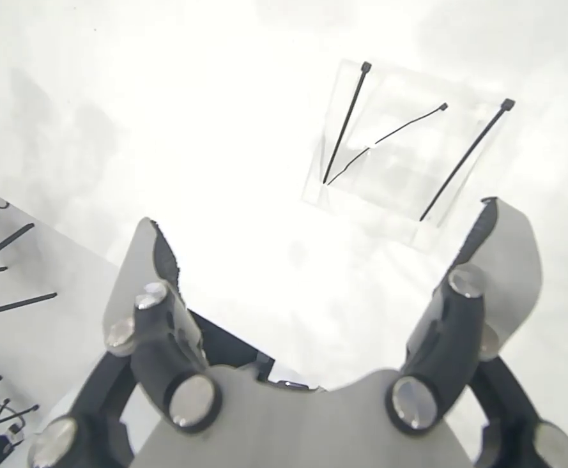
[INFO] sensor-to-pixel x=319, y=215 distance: 24 cm
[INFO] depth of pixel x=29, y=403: 340 cm
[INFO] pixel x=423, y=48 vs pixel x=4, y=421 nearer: Pixel x=423, y=48
